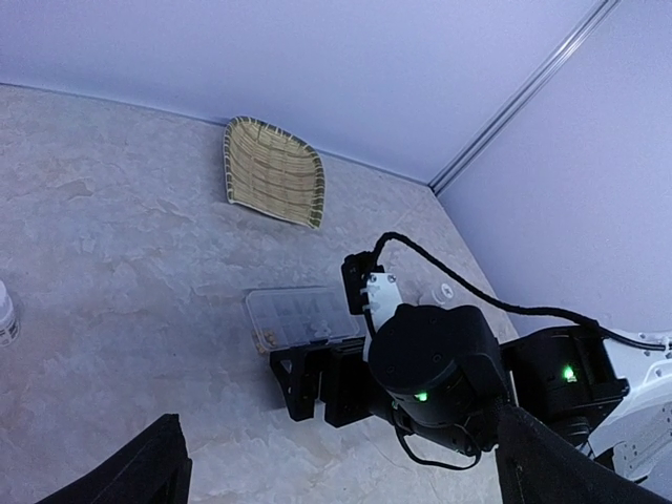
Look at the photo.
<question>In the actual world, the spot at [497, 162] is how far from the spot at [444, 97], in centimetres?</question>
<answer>24.0 centimetres</answer>
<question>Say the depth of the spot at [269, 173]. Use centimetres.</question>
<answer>54.5 centimetres</answer>
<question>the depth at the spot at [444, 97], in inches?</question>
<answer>28.7 inches</answer>
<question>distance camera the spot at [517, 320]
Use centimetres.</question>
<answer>77.9 centimetres</answer>
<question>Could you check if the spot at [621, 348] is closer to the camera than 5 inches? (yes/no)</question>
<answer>no</answer>
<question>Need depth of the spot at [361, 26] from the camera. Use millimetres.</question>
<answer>536 millimetres</answer>
